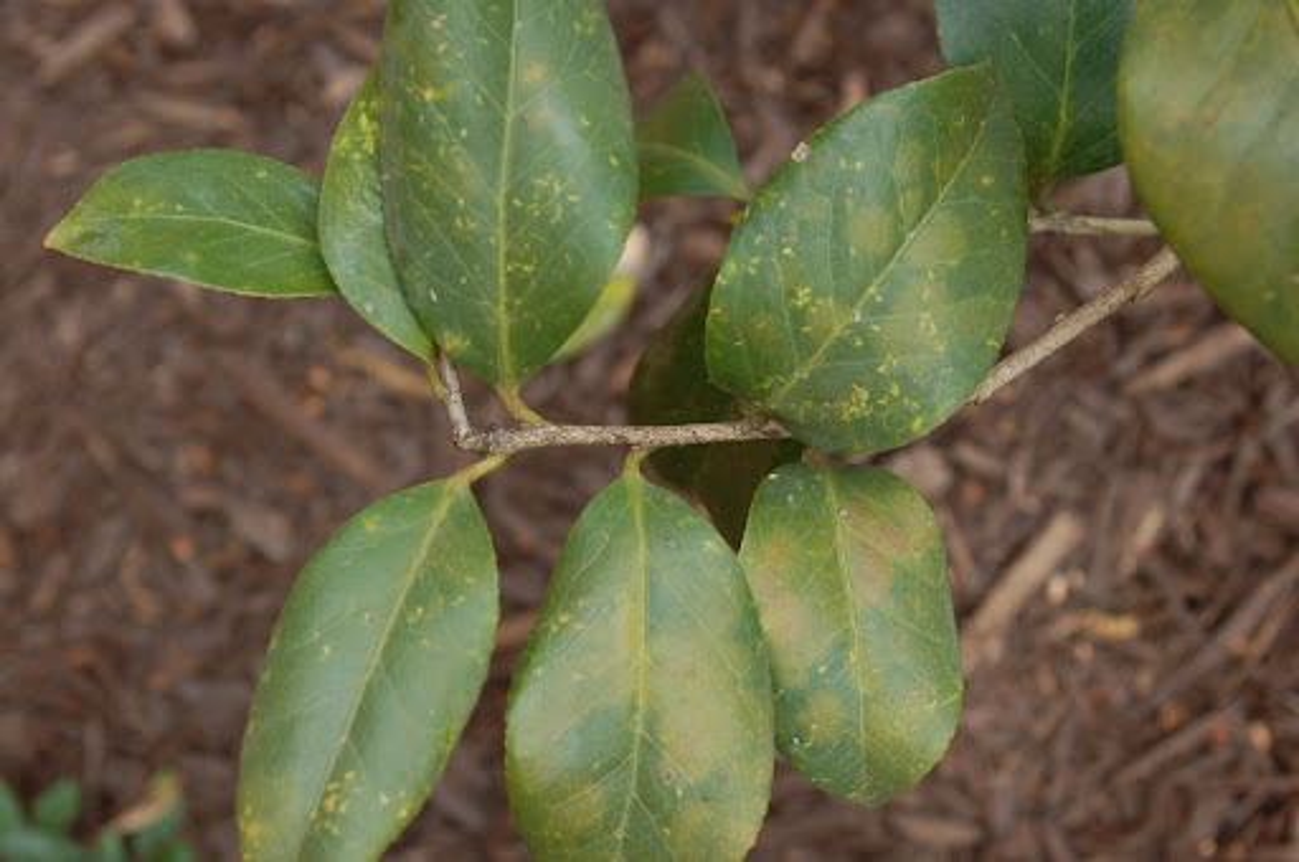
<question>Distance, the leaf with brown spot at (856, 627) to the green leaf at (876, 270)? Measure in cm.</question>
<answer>6.6 cm.</answer>
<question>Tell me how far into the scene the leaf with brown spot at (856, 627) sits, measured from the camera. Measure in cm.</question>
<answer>36.8 cm.</answer>
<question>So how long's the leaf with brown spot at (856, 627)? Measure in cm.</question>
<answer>6.2 cm.</answer>
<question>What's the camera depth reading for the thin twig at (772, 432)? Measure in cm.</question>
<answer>37.4 cm.</answer>
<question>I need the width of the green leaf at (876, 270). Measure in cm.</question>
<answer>4.7 cm.</answer>
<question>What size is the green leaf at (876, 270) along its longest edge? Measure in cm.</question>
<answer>6.8 cm.</answer>
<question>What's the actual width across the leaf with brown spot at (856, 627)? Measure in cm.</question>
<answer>3.3 cm.</answer>
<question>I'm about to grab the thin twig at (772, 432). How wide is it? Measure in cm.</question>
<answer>0.3 cm.</answer>
